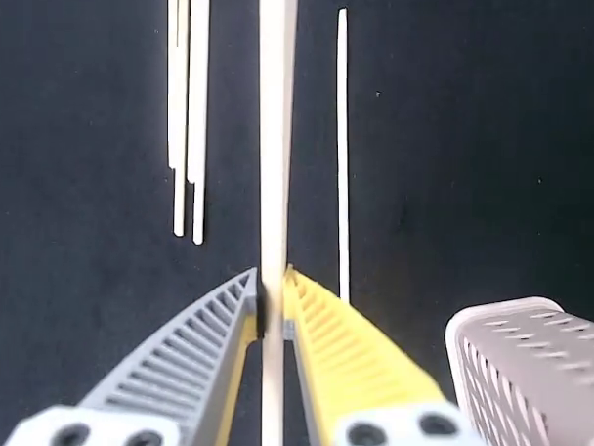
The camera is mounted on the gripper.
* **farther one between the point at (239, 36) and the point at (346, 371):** point at (239, 36)
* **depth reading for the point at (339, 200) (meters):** 0.287
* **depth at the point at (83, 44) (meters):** 0.303
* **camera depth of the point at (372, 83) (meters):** 0.287
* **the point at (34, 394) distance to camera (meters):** 0.303
